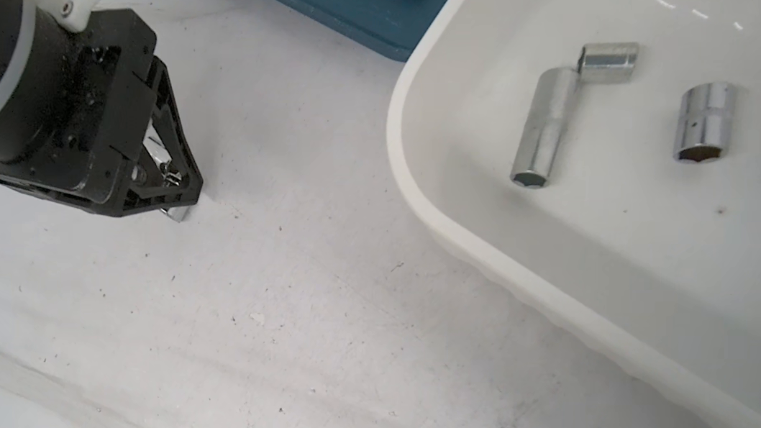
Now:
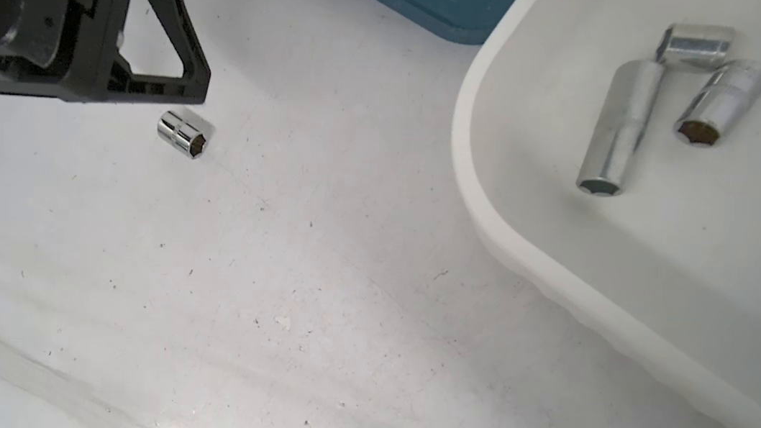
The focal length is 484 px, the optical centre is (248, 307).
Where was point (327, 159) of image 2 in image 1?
[293, 169]
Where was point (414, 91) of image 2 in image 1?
[368, 106]
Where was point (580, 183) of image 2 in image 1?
[513, 177]
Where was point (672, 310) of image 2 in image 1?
[602, 285]
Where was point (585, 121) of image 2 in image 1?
[518, 124]
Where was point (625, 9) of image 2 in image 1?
[546, 26]
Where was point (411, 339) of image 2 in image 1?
[373, 327]
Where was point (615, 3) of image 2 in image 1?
[537, 21]
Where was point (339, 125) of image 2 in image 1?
[302, 139]
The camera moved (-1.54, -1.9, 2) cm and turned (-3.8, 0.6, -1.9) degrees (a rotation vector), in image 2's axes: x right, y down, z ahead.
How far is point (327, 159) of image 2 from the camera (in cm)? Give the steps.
Same point in image 1: (293, 169)
Lens distortion: small, but non-square pixels can throw off triangulation
Depth: about 24.9 cm
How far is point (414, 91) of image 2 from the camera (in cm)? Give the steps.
Same point in image 1: (368, 106)
Lens distortion: small, but non-square pixels can throw off triangulation
Depth: about 23.8 cm
